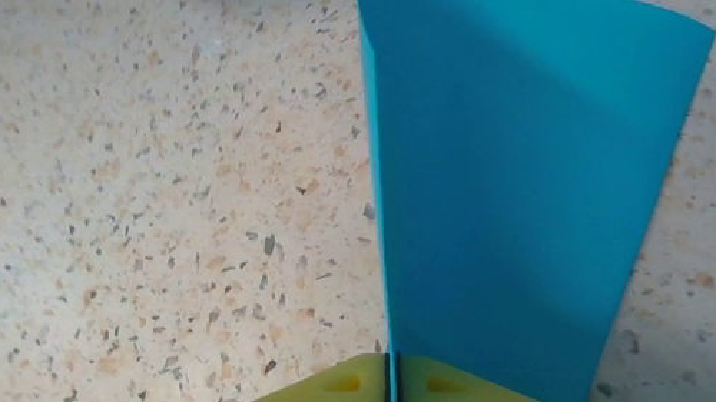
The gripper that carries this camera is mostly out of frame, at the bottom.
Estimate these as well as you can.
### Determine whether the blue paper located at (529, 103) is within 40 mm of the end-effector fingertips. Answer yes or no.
no

